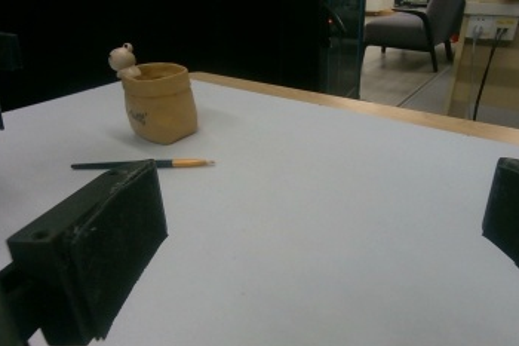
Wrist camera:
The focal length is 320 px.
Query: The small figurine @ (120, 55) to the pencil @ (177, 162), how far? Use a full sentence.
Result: The distance from the small figurine @ (120, 55) to the pencil @ (177, 162) is 13.7 cm.
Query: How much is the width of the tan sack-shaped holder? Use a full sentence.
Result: For the tan sack-shaped holder, the width is 7.7 cm.
